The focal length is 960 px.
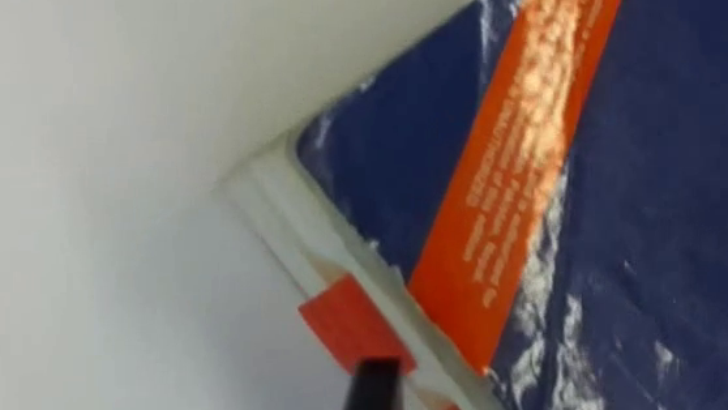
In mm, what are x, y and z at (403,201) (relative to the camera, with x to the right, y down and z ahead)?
(9, -1, 207)

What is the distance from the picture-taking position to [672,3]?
9.86 inches

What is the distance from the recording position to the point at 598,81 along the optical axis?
235 millimetres

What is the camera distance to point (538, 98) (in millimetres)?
228

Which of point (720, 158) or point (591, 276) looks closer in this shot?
point (591, 276)

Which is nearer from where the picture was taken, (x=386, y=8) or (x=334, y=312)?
(x=334, y=312)

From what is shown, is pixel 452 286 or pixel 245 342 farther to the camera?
pixel 245 342

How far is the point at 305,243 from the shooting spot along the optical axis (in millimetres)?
215

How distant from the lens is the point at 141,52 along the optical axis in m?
0.240

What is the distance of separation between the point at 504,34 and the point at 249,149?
0.068 meters

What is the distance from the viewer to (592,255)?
223 mm

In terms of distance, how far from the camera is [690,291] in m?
0.231

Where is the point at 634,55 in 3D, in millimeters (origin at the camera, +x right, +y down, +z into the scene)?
(69, -38, 241)

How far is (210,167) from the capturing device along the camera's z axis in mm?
239

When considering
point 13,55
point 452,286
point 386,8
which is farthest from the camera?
point 386,8

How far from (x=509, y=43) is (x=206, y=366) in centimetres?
10.4

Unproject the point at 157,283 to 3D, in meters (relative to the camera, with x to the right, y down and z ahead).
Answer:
(-0.047, 0.019, 0.228)

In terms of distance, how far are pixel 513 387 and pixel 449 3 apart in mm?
119

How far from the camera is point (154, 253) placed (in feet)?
0.752

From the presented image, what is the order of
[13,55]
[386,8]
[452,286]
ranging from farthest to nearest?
[386,8] > [13,55] > [452,286]

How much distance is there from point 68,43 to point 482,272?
0.109m

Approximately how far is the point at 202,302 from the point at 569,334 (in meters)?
0.086

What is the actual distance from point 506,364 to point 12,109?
0.406 feet
